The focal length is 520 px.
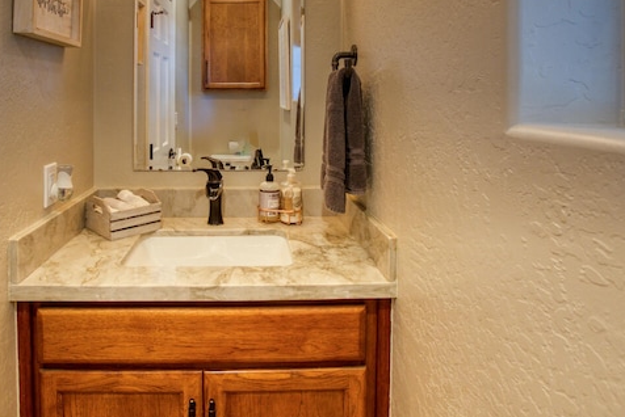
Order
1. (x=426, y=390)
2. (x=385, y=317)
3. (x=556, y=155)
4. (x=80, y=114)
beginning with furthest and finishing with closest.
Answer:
1. (x=80, y=114)
2. (x=385, y=317)
3. (x=426, y=390)
4. (x=556, y=155)

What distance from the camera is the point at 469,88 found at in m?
0.85

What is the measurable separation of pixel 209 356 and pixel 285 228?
606mm

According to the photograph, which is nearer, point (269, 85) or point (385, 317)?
point (385, 317)

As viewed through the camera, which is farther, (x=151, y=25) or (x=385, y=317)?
(x=151, y=25)

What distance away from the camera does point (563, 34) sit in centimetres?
68

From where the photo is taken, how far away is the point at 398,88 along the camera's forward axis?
1.23 metres

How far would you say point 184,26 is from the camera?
1.84 meters

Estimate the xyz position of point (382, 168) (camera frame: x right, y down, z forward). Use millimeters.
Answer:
(185, -107, 1390)

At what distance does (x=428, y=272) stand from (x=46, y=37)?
1084 mm

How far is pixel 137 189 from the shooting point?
1874 millimetres

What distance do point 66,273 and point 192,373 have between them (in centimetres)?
41

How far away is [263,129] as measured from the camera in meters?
1.91

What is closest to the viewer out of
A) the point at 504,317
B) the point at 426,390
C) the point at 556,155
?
the point at 556,155

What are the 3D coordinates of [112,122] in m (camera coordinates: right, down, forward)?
(-0.74, -0.32, 1.87)

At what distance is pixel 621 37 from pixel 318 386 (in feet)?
3.35

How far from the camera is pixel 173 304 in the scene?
4.21 feet

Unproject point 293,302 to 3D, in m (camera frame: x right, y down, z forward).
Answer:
(-0.05, 0.24, 1.32)

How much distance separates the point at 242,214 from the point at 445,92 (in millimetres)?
1147

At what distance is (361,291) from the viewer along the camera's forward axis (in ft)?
4.30

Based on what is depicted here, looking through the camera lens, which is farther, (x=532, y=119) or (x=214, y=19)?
(x=214, y=19)

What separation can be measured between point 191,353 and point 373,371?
18.4 inches

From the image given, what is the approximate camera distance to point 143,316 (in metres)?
1.27
